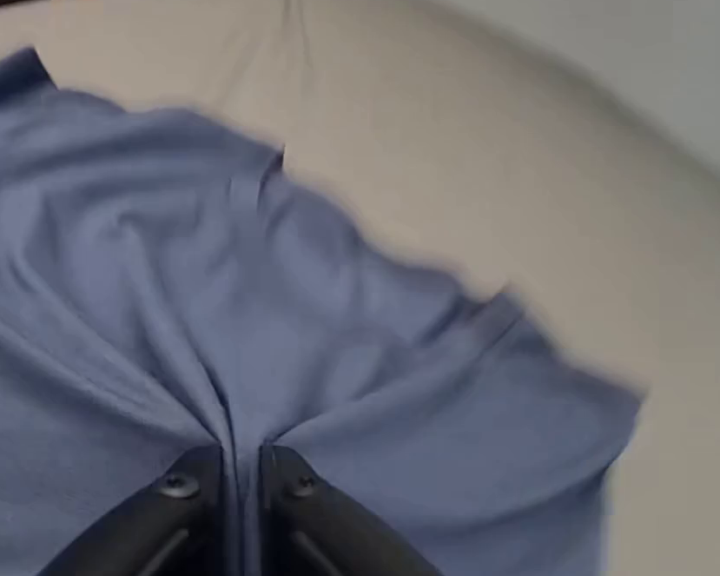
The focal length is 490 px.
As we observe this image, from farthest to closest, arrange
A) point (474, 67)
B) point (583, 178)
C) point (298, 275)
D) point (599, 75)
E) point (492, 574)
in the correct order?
point (599, 75)
point (474, 67)
point (583, 178)
point (298, 275)
point (492, 574)

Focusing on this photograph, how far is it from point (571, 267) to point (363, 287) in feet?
0.72

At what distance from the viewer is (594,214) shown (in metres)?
0.50

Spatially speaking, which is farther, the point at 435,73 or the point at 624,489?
the point at 435,73

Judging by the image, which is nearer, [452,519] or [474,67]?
[452,519]

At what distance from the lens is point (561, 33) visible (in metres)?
1.09

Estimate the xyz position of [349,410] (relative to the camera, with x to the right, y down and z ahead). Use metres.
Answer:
(-0.003, 0.049, 0.195)

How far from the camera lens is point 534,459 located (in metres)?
0.22

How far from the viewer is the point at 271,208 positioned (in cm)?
26.9

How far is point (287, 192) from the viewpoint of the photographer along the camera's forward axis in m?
0.28

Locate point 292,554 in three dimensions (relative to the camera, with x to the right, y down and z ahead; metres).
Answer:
(-0.009, 0.046, 0.077)

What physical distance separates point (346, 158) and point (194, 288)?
19.2cm

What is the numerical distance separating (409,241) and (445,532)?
186 mm

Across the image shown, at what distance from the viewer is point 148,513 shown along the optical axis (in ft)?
0.25

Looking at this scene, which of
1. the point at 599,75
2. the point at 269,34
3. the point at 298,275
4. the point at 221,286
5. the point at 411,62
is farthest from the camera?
the point at 599,75

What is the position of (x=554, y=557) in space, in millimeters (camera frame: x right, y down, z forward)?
(91, 118, 193)

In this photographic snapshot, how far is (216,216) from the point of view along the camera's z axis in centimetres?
24.7

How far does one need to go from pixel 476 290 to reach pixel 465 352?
7.1 centimetres

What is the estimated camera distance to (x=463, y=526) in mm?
184

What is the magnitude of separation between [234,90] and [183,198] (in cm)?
17.3

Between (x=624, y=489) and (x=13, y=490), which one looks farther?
(x=624, y=489)

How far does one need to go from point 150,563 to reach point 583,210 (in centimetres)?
51.7

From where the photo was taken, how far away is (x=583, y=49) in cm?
109.8
